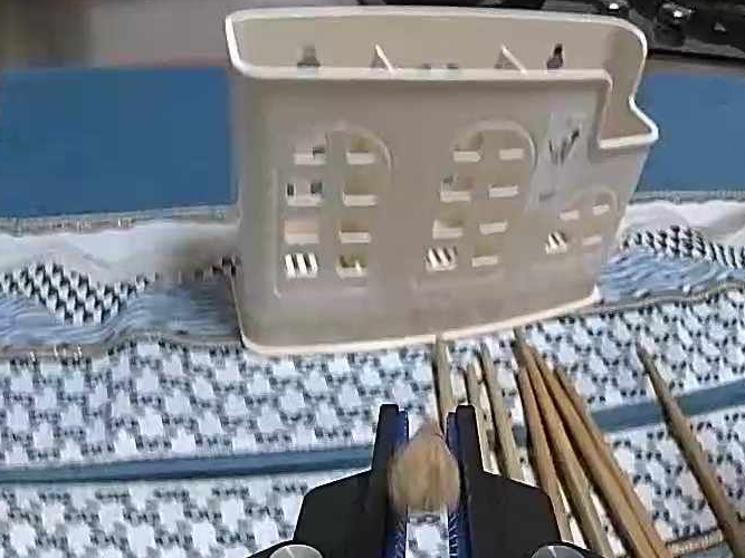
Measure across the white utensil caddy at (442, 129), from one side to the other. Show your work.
Physical size ~ 15.3 cm
Edge pixels: (438, 9), (450, 333)
Apparent size = sqrt((450 - 438)**2 + (333 - 9)**2) = 324 px
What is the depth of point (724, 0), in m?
0.97
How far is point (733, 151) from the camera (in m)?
0.54
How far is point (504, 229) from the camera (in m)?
0.30
